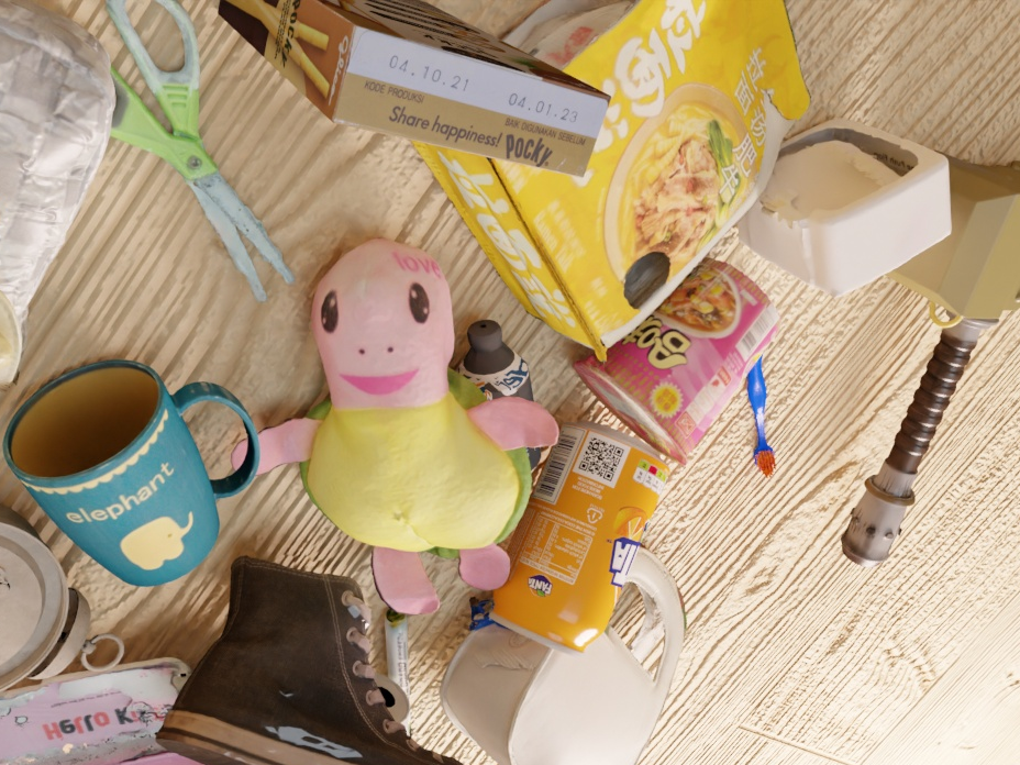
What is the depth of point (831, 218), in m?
0.581
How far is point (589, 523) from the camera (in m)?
0.626
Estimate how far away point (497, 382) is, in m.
0.606
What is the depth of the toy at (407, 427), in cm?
58.5
